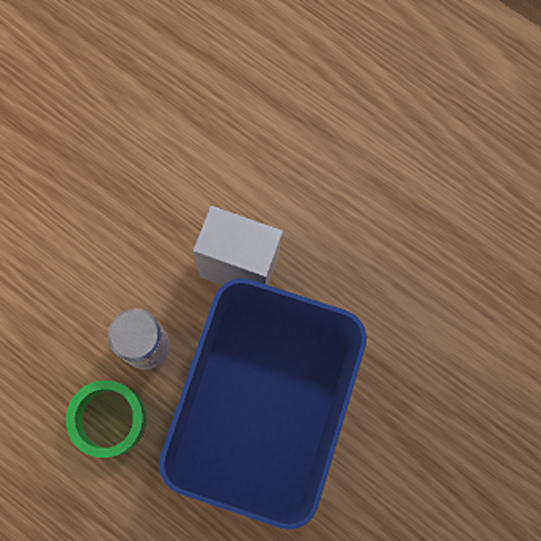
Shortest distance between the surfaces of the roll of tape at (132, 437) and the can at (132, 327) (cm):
2.8
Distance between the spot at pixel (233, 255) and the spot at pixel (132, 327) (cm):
15.4
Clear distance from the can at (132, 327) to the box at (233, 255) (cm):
8.9
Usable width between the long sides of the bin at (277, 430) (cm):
17.8
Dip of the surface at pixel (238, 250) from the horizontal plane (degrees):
0
